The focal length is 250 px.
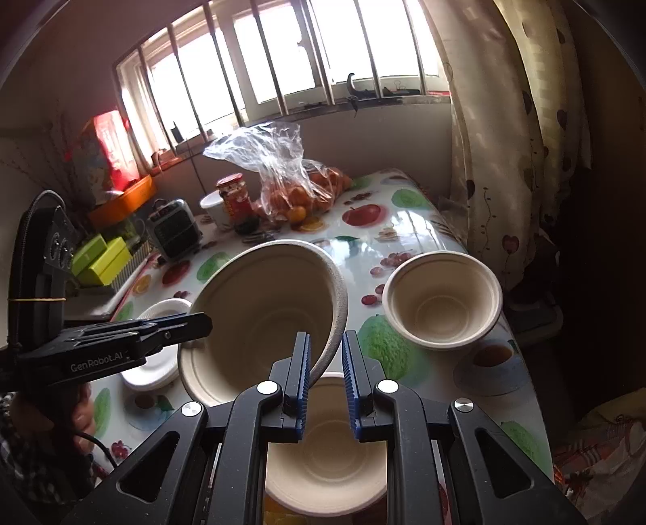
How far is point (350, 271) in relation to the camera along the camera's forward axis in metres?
0.381

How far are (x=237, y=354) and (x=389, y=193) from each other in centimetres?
48.1

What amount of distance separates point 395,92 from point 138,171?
943mm

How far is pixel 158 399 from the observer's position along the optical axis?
0.267 metres

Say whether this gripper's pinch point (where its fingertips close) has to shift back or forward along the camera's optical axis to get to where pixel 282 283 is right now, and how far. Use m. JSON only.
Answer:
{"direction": "forward", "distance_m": 0.063}

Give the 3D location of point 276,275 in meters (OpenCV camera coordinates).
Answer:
(-0.036, 0.001, 0.191)

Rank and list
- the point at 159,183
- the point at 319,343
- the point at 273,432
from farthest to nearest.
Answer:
the point at 159,183 → the point at 319,343 → the point at 273,432

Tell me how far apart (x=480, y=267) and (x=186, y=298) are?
48.1cm

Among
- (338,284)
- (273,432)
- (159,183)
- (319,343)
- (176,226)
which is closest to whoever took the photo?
(273,432)

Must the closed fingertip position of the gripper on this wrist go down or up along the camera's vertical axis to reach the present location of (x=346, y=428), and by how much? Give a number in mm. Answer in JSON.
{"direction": "down", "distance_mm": 112}

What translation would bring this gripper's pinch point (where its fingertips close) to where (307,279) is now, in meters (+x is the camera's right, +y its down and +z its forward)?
(-0.012, -0.033, 0.049)

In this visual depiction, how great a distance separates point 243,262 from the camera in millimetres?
190

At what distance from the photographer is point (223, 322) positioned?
0.187 metres

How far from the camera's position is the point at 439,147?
62.2 cm

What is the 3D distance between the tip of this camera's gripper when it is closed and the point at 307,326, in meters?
0.054

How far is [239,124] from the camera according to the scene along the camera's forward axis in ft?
2.096

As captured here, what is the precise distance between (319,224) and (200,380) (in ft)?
1.371

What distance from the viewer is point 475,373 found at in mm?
207

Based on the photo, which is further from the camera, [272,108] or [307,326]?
[272,108]

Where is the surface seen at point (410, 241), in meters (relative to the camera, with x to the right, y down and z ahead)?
(0.146, -0.055, 0.391)

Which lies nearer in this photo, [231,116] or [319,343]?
[319,343]

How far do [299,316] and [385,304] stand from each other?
0.105 meters

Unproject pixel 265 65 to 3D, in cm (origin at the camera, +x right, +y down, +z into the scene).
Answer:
(-18.0, -65.9, 56.1)

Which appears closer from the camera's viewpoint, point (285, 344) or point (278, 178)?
point (285, 344)

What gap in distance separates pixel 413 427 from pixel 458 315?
0.247 m

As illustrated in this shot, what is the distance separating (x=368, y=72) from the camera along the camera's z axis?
1.850 ft

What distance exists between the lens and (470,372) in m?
0.211
